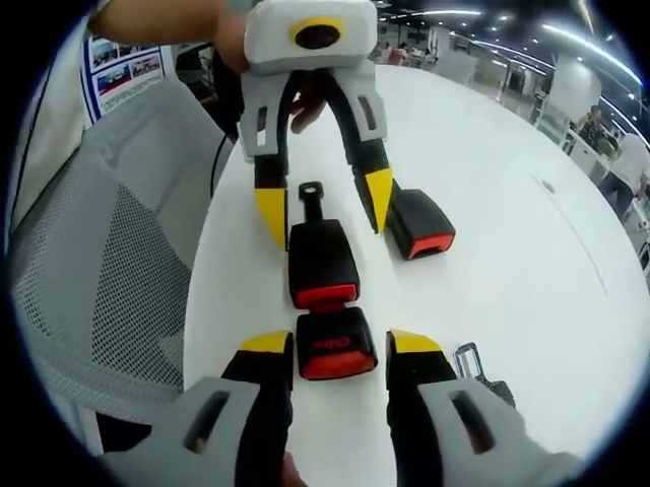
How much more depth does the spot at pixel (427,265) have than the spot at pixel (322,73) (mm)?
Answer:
74 mm.
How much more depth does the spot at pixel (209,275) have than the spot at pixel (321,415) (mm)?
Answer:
73 mm.
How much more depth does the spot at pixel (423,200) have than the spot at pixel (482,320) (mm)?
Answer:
46 mm.
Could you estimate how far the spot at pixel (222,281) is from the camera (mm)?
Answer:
183 mm.
